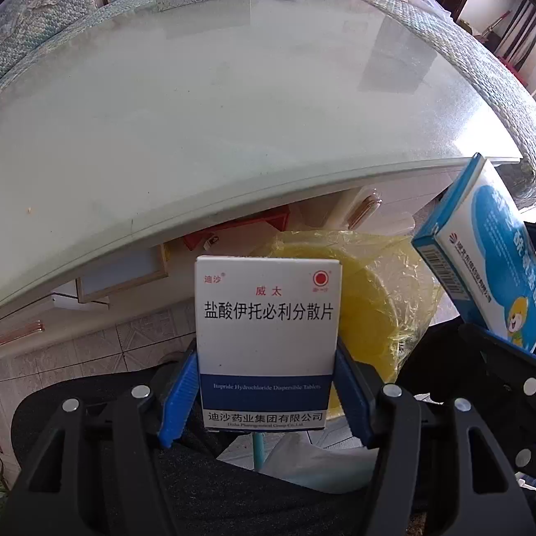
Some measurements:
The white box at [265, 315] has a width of 58 mm.
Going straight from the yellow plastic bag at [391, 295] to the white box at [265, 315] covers 266 mm.
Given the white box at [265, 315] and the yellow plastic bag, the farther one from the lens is the yellow plastic bag.
